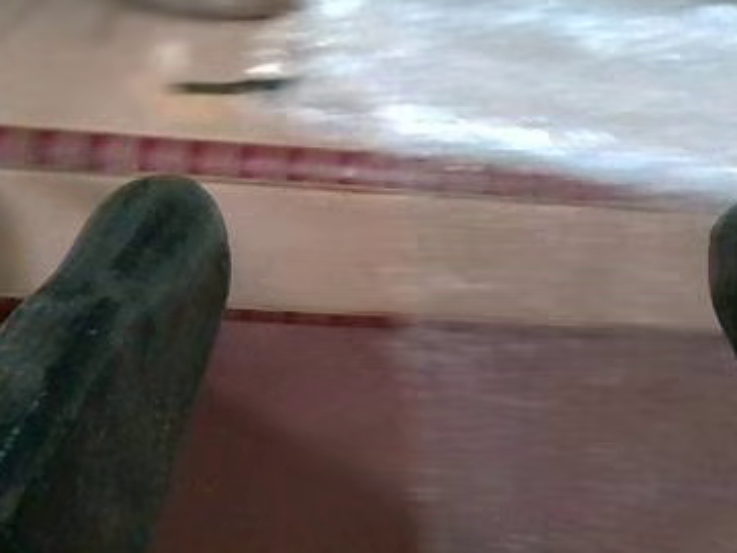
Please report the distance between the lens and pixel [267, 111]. The camera is 13.9 inches from pixel [267, 111].
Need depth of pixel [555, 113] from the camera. That's 13.7 inches.
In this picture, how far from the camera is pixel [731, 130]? 13.8 inches from the camera.
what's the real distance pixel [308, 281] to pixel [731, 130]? Best guess: 7.8 inches.
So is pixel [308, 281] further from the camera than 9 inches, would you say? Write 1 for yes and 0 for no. 1
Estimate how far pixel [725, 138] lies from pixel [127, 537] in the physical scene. Just about 13.1 inches.
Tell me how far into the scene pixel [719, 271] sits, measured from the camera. Estimated at 3.9 inches.
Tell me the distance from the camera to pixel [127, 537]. It's roughly 3.0 inches from the lens.
